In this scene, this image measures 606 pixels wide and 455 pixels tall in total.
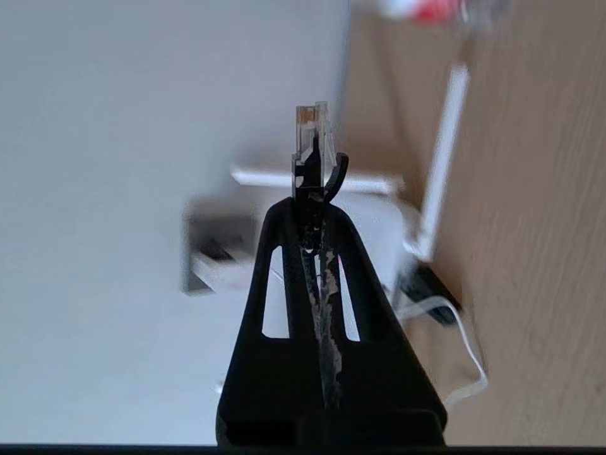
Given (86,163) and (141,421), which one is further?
(141,421)

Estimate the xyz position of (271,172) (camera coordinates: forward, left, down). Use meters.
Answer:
(0.389, 0.030, -0.052)

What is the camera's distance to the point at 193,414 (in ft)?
1.732

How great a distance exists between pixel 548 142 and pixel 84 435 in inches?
21.65

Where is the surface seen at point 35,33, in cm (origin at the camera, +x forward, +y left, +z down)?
(32.9, 22.6, -16.4)

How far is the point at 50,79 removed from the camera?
0.344 metres

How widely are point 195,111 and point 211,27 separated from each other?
3.28 inches

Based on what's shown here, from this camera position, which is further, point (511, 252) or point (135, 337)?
point (135, 337)

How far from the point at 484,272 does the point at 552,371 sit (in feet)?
0.298

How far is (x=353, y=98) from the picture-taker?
49.1cm

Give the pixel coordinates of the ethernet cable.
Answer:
(314, 142)

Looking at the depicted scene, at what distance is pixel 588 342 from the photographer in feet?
1.021

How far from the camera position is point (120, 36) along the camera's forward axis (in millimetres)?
364

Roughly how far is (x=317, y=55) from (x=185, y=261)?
0.283 metres

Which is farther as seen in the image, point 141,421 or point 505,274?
point 141,421

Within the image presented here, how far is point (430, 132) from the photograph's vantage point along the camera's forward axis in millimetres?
406

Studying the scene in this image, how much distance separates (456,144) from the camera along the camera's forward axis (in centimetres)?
38.4

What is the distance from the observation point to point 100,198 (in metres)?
0.393
